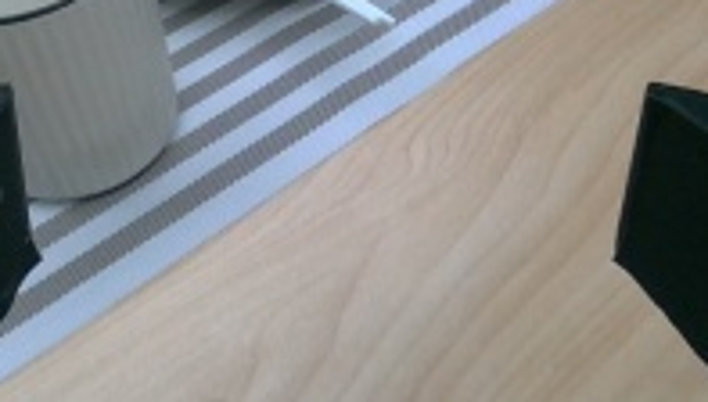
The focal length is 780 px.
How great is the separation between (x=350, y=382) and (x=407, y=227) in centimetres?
6.5

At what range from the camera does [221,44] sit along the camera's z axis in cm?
35.5

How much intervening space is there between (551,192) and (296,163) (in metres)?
0.100

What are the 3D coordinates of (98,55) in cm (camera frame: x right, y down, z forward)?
(-8.4, -4.8, 24.9)

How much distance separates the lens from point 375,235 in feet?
0.973

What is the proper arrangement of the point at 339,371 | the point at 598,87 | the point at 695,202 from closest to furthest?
the point at 695,202 < the point at 339,371 < the point at 598,87

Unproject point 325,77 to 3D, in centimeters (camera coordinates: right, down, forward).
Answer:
(-1.3, -5.5, 34.3)

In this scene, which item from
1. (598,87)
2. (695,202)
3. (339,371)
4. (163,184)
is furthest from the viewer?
(598,87)

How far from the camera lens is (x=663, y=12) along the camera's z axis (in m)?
0.371

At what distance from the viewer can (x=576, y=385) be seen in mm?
264

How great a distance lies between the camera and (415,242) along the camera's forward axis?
295 mm

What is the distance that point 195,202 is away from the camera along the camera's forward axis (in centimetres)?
30.3

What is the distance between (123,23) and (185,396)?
0.125 meters

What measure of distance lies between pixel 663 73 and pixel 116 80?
0.232 m

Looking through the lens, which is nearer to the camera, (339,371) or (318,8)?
(339,371)

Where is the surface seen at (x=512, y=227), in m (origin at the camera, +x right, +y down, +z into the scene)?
(0.058, 0.010, 0.299)

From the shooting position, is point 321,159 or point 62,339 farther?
point 321,159

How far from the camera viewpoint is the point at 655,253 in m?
0.102

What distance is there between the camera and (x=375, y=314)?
27.7 cm

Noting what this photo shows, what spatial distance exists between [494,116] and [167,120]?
0.444 ft

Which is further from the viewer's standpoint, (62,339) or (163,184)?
(163,184)

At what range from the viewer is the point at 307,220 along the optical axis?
0.982ft

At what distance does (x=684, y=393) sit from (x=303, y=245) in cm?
13.5
